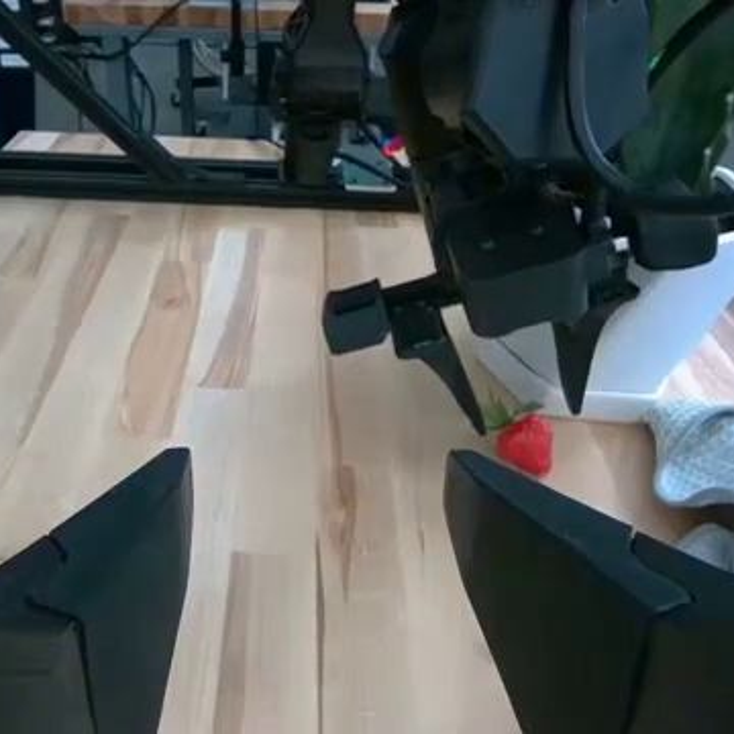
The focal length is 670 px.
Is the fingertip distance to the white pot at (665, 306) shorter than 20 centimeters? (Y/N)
N
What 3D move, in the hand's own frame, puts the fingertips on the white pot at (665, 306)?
19.7 centimeters right, 3.8 centimeters down, 24.4 centimeters forward
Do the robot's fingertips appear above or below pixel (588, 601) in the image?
above
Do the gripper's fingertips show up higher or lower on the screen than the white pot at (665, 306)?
lower
